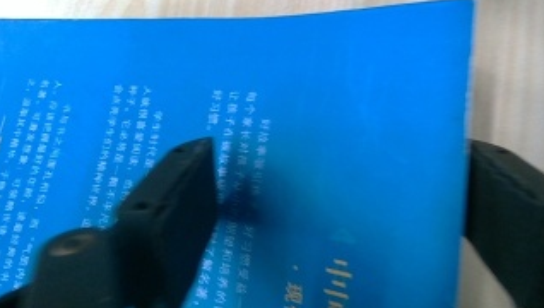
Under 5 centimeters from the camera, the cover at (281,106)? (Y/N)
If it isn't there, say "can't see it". N
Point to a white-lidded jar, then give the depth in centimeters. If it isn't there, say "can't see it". can't see it
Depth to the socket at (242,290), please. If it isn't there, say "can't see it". can't see it
